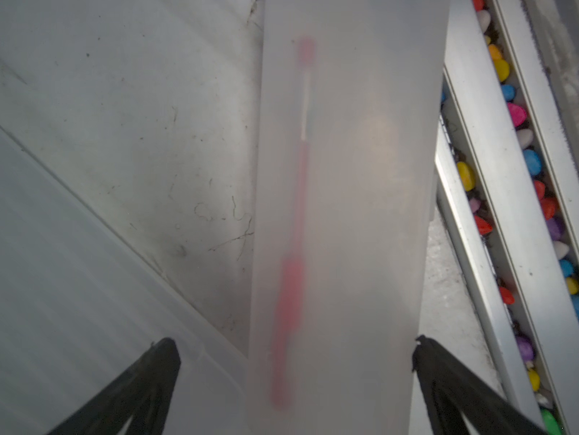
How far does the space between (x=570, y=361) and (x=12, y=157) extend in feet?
0.993

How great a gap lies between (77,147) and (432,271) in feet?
0.624

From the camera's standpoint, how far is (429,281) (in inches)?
4.57

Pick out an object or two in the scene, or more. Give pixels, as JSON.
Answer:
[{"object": "frosted clear plastic case", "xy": [343, 189]}]

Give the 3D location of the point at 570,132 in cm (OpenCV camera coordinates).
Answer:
(12.9, -3.6, 10.5)

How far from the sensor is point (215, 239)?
0.418ft

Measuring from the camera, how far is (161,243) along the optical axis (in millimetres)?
131

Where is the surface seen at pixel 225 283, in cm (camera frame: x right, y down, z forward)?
(-3.3, 3.2, 12.8)

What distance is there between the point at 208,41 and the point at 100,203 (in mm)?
96

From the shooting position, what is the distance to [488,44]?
0.112 metres

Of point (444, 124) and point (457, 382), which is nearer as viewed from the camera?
point (457, 382)

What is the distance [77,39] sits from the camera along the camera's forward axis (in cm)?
12.8

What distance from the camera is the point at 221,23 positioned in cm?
11.9

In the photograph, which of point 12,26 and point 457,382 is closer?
point 457,382

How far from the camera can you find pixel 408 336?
0.108m

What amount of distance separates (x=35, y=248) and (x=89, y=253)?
32mm

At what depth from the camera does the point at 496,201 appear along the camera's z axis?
0.368ft
